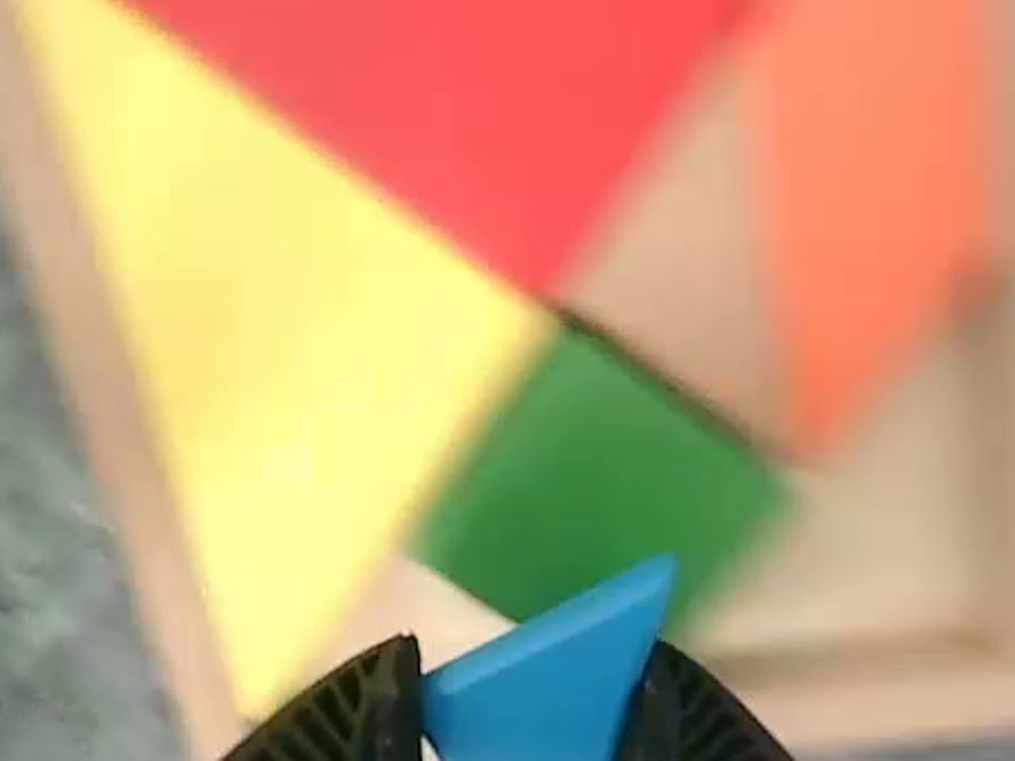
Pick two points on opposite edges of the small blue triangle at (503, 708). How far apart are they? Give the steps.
Actual size ≈ 2.4 cm
Endpoints: (426, 683), (615, 746)
Size in pixels = sqrt((615 - 426)^2 + (746 - 683)^2) = 199 px
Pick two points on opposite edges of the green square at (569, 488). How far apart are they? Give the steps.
Actual size ≈ 3.9 cm
Endpoints: (486, 431), (714, 587)
Size in pixels = sqrt((714 - 486)^2 + (587 - 431)^2) = 276 px
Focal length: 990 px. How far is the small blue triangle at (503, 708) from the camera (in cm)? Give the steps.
Distance = focal length * actual size / size in pixels = 990 * 2.4 / 199 = 11.9 cm
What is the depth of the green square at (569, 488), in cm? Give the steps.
Distance = focal length * actual size / size in pixels = 990 * 3.9 / 276 = 14.0 cm
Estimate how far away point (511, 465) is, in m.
0.13
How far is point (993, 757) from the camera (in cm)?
15.0
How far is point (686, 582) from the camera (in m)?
0.14
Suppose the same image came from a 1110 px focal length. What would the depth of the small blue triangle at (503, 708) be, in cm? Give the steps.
Distance = focal length * actual size / size in pixels = 1110 * 2.4 / 199 = 13.4 cm
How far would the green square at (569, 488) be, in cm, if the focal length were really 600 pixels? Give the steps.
Distance = focal length * actual size / size in pixels = 600 * 3.9 / 276 = 8.5 cm
